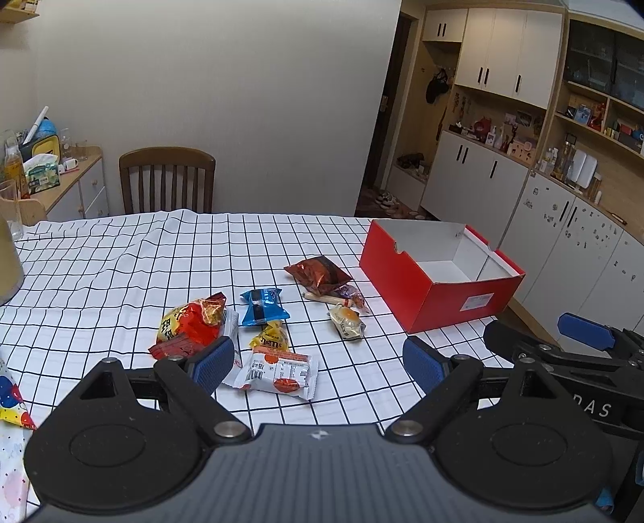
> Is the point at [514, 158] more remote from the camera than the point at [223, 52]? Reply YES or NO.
YES
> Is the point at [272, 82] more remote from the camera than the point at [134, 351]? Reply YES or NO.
YES
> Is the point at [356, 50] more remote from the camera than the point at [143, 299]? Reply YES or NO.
YES
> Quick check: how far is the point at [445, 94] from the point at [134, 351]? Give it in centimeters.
Approximately 334.9 centimetres.
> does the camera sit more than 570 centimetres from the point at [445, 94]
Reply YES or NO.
NO
